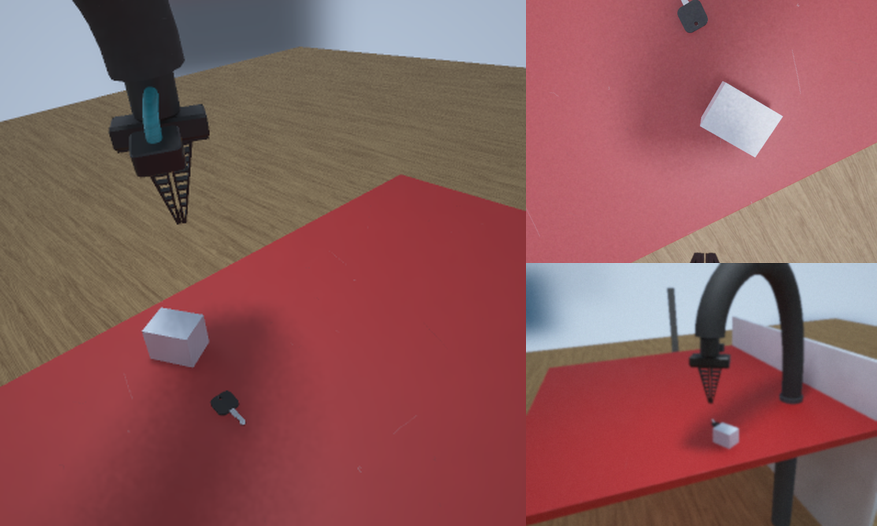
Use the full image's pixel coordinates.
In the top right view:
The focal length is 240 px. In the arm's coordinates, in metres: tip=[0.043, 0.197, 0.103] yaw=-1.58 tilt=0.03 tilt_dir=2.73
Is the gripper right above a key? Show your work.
Key: pixel (690, 12)
Going straight down, the gripper lands at: (706, 159)
Error right in the image ≈ -0.015 m
Error up in the image ≈ 0.161 m
Image right, in the arm's axes = (cos(yaw), sin(yaw)) = (cos(-1.58), sin(-1.58)) = (-0.009, -1.000)
Image up, in the arm's axes = (-sin(yaw), cos(yaw)) = (1.000, -0.009)
Move = error right × image right + error up × image up = -0.015 × (-0.009, -1.000) + 0.161 × (1.000, -0.009) = (0.161, 0.014) m
New position = tip + move = (0.043, 0.197) + (0.161, 0.014) = (0.204, 0.211) m
Distance to move = √(0.161² + 0.014²) = 0.162 m
Lined up (within 0.02 m)? 0.162 ≥ 0.02, so no
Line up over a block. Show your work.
Block: pixel (739, 119)
Going straight down, the gripper lands at: (706, 159)
Error right in the image ≈ 0.032 m
Error up in the image ≈ 0.057 m
Image right, in the arm's axes = (cos(yaw), sin(yaw)) = (cos(-1.58), sin(-1.58)) = (-0.009, -1.000)
Image up, in the arm's axes = (-sin(yaw), cos(yaw)) = (1.000, -0.009)
Move = error right × image right + error up × image up = 0.032 × (-0.009, -1.000) + 0.057 × (1.000, -0.009) = (0.057, -0.033) m
New position = tip + move = (0.043, 0.197) + (0.057, -0.033) = (0.100, 0.164) m
Distance to move = √(0.057² + (-0.033)²) = 0.066 m
Lined up already (within 0.02 m)? 0.066 ≥ 0.02, so no
